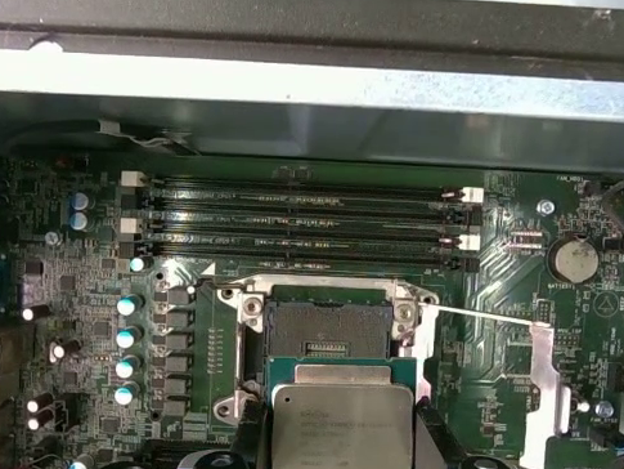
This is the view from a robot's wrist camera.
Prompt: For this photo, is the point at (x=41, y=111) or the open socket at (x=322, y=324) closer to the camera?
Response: The point at (x=41, y=111) is nearer.

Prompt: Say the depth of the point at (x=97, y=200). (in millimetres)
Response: I'd say 237 mm.

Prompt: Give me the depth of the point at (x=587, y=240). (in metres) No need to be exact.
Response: About 0.23 m from the camera.

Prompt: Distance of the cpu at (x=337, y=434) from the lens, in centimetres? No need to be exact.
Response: The cpu at (x=337, y=434) sits about 15 cm away.

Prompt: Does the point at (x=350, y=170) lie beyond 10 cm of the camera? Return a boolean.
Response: True

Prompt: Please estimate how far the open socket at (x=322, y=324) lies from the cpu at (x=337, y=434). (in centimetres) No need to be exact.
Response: About 9 cm.

